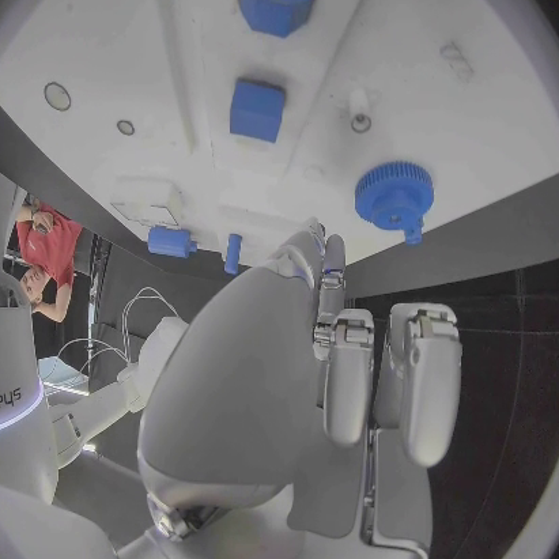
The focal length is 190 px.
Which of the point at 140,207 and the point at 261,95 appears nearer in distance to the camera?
the point at 261,95

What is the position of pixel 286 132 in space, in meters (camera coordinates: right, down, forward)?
(0.004, -0.064, 0.090)

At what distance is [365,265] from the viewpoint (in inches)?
12.30

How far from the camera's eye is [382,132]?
0.280 ft

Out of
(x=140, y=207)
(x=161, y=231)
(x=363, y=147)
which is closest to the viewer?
(x=363, y=147)

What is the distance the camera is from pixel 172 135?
0.089m

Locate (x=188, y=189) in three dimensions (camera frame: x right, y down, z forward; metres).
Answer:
(-0.085, -0.070, 0.156)

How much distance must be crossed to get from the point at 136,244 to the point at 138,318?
0.919m

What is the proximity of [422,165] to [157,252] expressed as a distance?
1.005 ft

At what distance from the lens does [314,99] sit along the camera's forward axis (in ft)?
0.231

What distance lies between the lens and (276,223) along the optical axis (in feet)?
0.630

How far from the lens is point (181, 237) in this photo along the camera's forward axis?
22.9 centimetres

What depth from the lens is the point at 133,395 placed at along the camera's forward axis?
372mm

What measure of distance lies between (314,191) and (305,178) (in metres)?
0.017

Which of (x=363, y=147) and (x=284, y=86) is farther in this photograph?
(x=363, y=147)

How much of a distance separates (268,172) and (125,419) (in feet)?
4.687

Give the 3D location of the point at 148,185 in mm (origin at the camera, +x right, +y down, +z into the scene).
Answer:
(-120, -72, 139)

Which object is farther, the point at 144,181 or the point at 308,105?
the point at 144,181

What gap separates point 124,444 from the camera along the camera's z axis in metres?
0.759

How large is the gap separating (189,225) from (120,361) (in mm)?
1185

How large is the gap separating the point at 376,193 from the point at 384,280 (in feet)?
0.986

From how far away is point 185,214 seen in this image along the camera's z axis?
20.1cm

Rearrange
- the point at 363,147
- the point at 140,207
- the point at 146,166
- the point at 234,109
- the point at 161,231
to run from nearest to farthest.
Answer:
the point at 234,109 → the point at 363,147 → the point at 146,166 → the point at 140,207 → the point at 161,231
